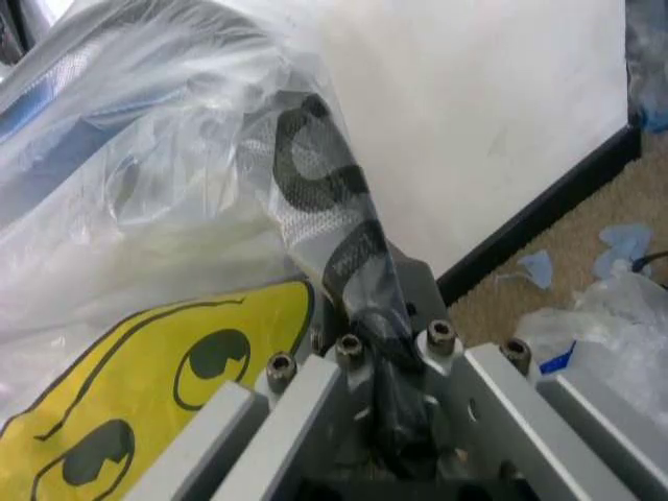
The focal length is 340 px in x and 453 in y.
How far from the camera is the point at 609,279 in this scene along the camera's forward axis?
1.122 feet

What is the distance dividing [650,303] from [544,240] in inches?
8.12

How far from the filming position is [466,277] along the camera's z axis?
52.6 centimetres

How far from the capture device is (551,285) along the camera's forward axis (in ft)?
1.551

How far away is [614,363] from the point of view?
1.011 ft

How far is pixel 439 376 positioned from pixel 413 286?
29 mm

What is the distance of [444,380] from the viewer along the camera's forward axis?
0.091 meters

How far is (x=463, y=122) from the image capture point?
41.3 centimetres

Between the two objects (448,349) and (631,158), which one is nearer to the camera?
(448,349)

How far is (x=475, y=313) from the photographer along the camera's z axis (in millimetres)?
516

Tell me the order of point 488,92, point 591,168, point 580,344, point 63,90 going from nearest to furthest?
point 63,90 < point 580,344 < point 488,92 < point 591,168

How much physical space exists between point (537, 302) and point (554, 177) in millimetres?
136

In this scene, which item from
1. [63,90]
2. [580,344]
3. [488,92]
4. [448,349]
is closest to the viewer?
[448,349]

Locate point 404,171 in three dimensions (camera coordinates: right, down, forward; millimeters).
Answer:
(88, -77, 425)

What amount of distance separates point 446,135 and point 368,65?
122 millimetres

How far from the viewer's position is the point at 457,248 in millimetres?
504

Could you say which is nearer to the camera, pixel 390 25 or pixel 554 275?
pixel 390 25

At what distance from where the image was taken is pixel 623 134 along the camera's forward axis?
0.469m

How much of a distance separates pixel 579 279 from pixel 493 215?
126 mm

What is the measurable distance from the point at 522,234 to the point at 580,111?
0.141 m

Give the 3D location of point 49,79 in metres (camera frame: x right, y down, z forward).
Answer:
(-0.111, -0.051, 0.130)

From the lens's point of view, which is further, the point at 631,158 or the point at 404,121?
the point at 631,158

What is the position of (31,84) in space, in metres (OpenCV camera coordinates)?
(-0.118, -0.050, 0.131)
